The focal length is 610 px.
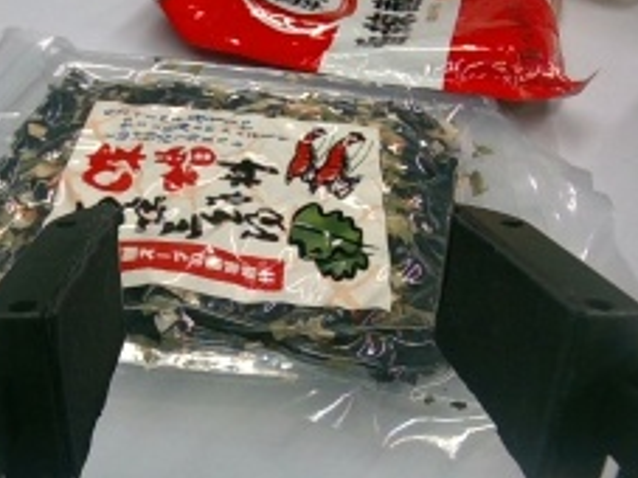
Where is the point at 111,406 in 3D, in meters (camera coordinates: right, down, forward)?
(-0.062, 0.050, 0.174)

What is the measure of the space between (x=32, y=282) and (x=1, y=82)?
0.217 metres

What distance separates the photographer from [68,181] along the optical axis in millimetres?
216

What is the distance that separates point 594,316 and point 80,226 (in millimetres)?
77

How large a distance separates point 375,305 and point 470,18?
19.6 centimetres

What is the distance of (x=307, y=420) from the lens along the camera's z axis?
180 mm

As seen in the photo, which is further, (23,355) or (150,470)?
(150,470)

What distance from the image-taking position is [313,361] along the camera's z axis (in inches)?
6.96

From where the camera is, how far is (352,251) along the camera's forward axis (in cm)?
20.8

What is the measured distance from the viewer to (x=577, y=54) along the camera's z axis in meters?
0.348

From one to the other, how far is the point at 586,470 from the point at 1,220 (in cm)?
19.1

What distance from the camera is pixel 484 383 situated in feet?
0.327

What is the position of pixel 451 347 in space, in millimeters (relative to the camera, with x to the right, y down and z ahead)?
(23, 19, 111)

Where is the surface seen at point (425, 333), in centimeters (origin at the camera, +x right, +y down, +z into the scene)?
(3.2, 2.9, 18.9)

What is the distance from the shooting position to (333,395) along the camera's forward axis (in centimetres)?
18.0

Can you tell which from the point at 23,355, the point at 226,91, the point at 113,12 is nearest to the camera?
the point at 23,355

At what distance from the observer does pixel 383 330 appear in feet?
0.610

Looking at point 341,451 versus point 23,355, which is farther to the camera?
point 341,451

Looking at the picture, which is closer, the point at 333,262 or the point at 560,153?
the point at 333,262

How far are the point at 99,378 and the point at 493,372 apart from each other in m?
0.061

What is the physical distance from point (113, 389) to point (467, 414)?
0.346 ft

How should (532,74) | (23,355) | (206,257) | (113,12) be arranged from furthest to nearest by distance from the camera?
(113,12) → (532,74) → (206,257) → (23,355)

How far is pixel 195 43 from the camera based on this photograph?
0.297 metres
